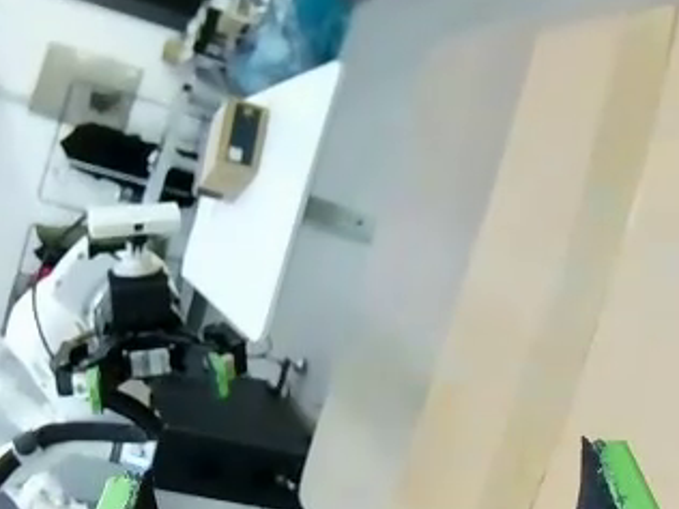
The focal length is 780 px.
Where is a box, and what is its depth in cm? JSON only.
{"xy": [233, 153], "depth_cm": 200.5}
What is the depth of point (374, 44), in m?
3.956
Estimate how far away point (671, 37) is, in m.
0.368
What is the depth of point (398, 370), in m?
0.809
